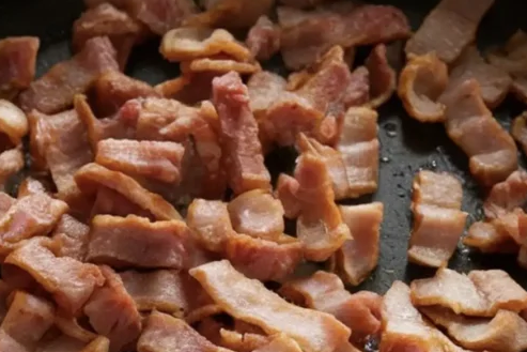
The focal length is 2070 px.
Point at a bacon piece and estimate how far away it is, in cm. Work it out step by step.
Position in the image: (269, 309)
Edge pixels: (191, 270), (339, 347)
Span in the image = sqrt((339 - 191)**2 + (347 - 270)**2) = 167 px
Physical span ~ 4.3 cm
Distance = focal length * physical span / span in the image = 2070 * 4.3 / 167 = 53.3 cm
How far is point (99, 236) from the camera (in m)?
0.547
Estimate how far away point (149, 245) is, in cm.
54.5
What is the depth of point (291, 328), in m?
0.529
